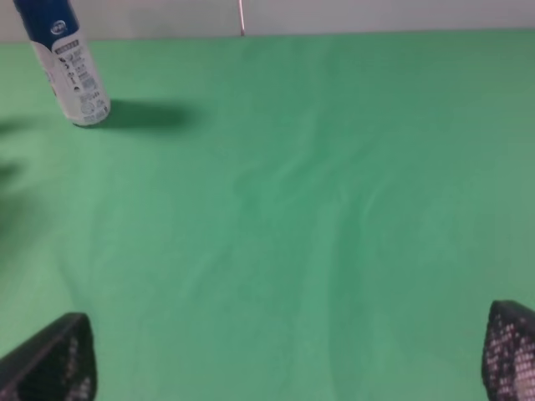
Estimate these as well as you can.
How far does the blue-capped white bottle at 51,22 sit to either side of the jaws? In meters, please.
Left by 0.20 m.

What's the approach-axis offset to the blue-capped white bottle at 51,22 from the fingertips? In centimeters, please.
39 cm.

